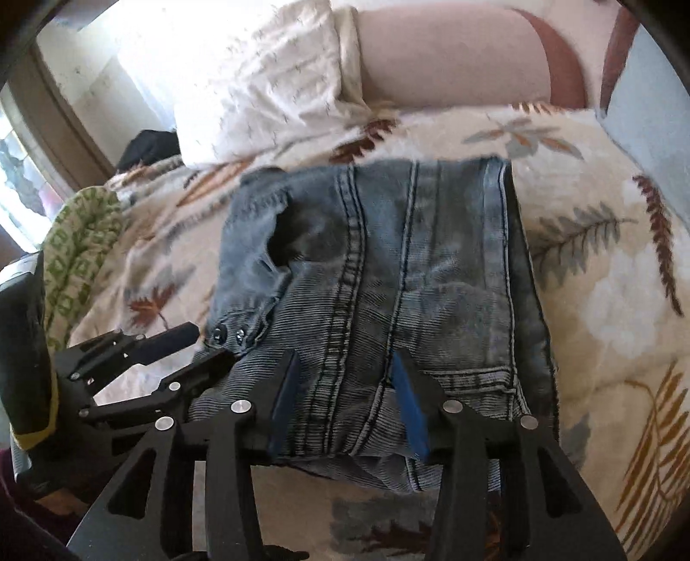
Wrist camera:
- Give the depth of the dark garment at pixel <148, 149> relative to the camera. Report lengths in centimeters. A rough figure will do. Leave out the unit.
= 49
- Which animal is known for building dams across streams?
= Beavers are known for building dams across streams.
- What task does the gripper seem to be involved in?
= It seems to be folding or handling a piece of denim clothing on a bed or couch.
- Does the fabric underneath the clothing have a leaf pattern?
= Yes, the fabric underneath is printed with leaves.
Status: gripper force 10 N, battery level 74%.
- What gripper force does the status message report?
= 10 N
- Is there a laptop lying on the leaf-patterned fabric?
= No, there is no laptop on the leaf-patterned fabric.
